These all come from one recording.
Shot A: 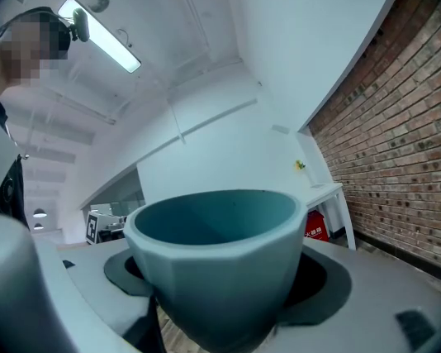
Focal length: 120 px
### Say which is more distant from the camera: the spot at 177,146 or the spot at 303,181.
The spot at 177,146 is farther.

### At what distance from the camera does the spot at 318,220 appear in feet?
It's 3.1ft away.

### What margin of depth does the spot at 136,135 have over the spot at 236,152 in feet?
Estimated 1.4ft.

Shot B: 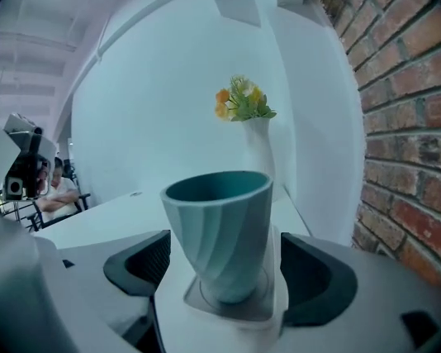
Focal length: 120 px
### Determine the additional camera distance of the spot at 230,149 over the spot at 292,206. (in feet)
Roughly 0.6ft.

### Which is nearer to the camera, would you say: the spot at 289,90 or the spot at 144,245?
The spot at 144,245, it seems.

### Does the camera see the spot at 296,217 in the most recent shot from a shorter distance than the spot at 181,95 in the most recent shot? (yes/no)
yes

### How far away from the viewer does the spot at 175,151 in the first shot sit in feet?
Close to 6.1ft.

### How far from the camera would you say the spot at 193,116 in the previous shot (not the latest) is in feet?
Approximately 5.8ft.

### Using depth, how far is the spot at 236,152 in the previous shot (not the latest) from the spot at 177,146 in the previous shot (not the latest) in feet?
Looks like 3.0ft.

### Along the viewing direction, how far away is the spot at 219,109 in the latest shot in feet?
Roughly 0.9ft.

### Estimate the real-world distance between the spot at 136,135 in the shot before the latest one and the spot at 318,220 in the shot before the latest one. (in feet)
Around 9.8ft, point to point.

